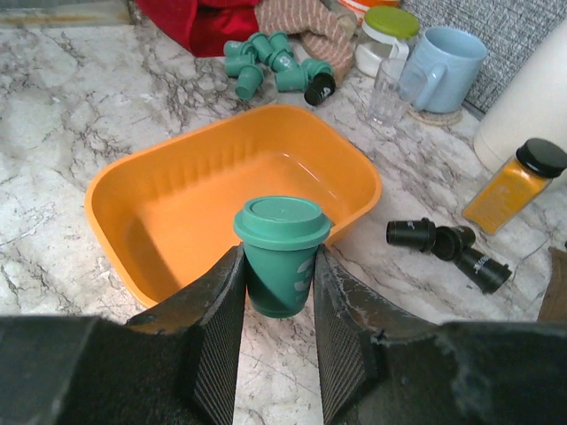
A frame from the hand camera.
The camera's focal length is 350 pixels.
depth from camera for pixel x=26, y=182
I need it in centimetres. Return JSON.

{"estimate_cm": 34.8}

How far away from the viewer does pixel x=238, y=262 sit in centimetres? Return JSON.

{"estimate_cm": 12.0}

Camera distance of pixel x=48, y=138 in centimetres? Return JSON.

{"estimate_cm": 38.8}

